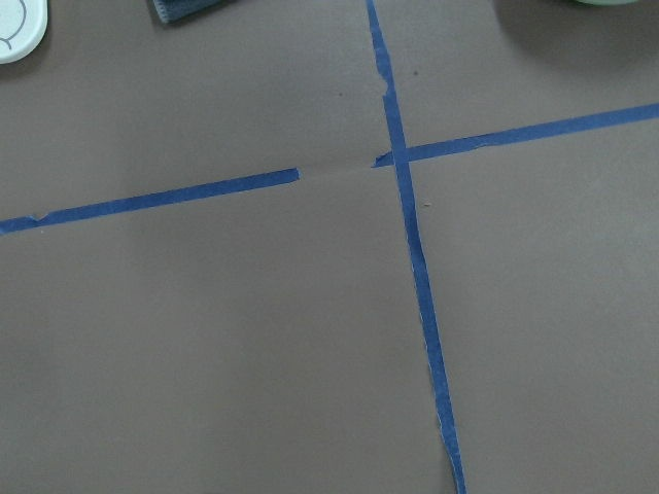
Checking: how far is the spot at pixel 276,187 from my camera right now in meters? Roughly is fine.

0.34 meters

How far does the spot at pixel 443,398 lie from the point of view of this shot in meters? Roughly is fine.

0.32 meters

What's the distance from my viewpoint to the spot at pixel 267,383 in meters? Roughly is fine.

0.32 meters

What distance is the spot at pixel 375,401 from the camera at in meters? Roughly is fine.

0.32 meters

